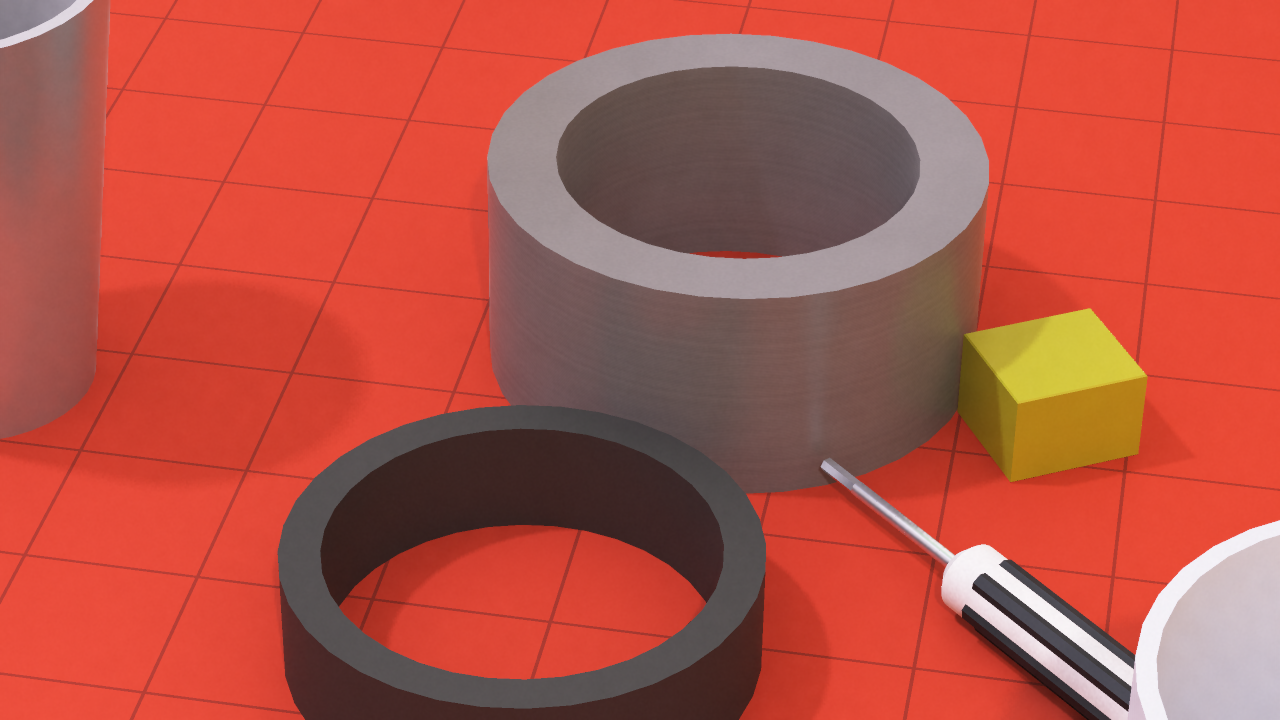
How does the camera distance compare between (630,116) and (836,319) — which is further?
(630,116)

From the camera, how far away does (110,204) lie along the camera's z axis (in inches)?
30.97

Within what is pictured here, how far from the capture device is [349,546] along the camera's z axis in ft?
2.187

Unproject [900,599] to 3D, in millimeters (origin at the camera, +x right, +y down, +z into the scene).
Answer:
(51, 47, 673)

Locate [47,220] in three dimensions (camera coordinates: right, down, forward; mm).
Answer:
(-118, -28, 684)

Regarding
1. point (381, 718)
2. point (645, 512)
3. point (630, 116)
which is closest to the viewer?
point (381, 718)

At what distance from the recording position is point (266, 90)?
2.721ft

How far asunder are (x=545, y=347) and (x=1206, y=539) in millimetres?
139

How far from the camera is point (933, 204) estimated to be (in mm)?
702

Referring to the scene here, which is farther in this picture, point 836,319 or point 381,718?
point 836,319

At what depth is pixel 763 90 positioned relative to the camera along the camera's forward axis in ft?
2.458

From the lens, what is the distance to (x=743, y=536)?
2.131 ft

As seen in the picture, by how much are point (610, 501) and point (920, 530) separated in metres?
0.062

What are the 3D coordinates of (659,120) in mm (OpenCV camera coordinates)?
(4, -52, 750)

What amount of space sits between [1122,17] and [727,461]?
0.225 meters

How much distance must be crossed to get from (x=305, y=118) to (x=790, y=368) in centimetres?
18.4

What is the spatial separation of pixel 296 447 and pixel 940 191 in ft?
0.470

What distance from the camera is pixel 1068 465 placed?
70.7 centimetres

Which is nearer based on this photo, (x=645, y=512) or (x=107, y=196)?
(x=645, y=512)

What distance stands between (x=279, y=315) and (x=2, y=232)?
0.088 metres

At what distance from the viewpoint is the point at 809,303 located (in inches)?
26.58

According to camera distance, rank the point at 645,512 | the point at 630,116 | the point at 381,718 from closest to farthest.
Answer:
the point at 381,718
the point at 645,512
the point at 630,116

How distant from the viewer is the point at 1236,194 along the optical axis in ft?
2.613
